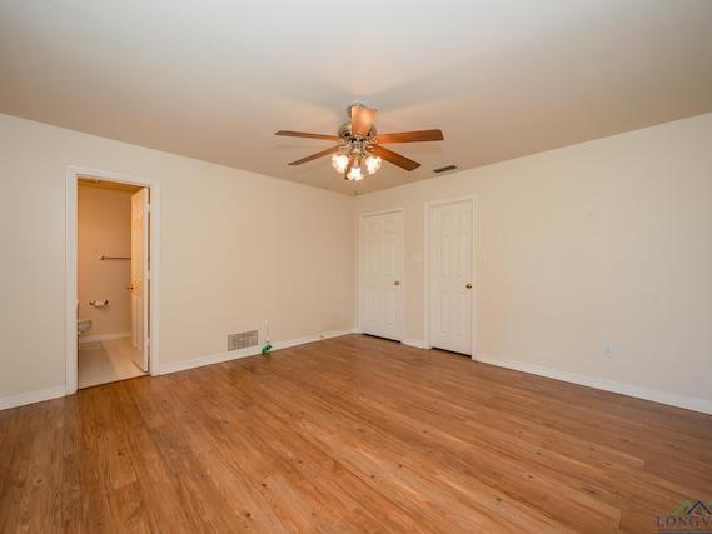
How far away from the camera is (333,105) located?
2.38 metres

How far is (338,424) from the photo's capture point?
7.78 feet

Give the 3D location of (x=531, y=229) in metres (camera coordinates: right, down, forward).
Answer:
(2.03, -0.44, 3.62)

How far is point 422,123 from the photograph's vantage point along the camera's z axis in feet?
8.84

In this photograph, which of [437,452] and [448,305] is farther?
[448,305]

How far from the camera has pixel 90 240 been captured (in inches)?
183

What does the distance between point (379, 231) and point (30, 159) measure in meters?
4.26

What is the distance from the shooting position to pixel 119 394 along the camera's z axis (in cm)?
277

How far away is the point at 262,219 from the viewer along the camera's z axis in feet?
13.8

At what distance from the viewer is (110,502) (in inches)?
60.2

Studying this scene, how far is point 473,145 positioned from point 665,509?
304 centimetres

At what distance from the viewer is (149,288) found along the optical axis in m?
3.30

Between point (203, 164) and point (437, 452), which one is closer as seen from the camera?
point (437, 452)

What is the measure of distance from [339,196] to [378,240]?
103cm

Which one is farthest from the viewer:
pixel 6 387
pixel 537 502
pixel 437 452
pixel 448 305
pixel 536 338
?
pixel 448 305

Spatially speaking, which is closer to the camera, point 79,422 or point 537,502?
point 537,502

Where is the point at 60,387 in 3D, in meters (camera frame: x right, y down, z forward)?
(-2.79, 1.13, 2.70)

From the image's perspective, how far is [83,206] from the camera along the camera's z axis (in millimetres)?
4540

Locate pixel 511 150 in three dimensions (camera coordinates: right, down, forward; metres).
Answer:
(1.71, -1.30, 3.44)

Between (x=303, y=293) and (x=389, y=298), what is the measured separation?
1439mm

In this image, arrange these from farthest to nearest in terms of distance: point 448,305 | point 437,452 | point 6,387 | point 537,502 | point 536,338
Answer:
1. point 448,305
2. point 536,338
3. point 6,387
4. point 437,452
5. point 537,502

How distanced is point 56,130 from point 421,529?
13.7 feet

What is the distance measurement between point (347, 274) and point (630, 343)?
147 inches
